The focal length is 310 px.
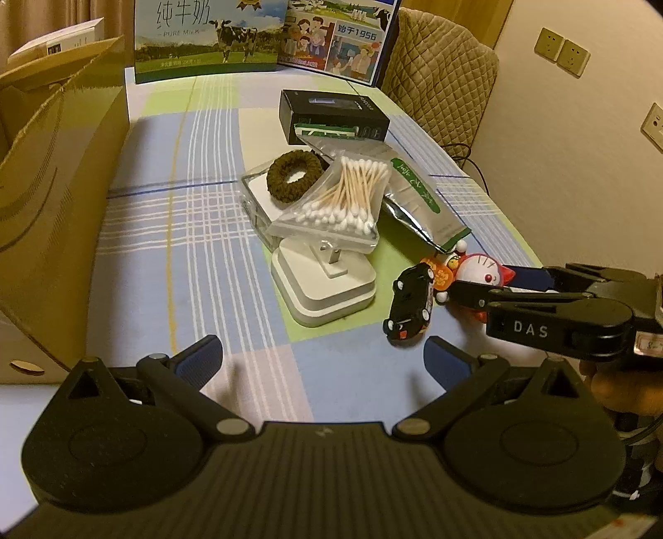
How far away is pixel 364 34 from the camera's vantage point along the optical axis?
46.9cm

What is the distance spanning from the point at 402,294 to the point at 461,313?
6.5cm

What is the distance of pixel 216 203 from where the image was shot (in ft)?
0.87

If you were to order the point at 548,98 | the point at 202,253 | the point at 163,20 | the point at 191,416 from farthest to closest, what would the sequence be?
the point at 548,98 > the point at 163,20 > the point at 202,253 > the point at 191,416

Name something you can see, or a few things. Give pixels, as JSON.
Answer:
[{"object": "box", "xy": [49, 207]}]

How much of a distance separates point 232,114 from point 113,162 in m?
0.18

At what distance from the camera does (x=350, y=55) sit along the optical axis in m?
0.51

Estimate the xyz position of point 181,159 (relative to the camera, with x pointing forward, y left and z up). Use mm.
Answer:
(295, 153, 111)

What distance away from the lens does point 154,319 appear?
18.4 centimetres

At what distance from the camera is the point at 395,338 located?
20.3cm

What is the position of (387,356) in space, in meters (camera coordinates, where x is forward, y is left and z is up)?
(0.203, -0.043, -0.064)

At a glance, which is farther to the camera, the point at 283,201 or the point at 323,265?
the point at 283,201

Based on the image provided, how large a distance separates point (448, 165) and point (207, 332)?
381 mm

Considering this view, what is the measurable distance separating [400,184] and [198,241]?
0.558ft

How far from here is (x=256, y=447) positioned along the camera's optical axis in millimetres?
54

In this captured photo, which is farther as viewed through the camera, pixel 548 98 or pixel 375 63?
pixel 548 98

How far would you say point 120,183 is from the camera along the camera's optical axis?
0.26 metres

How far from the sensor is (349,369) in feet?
0.63
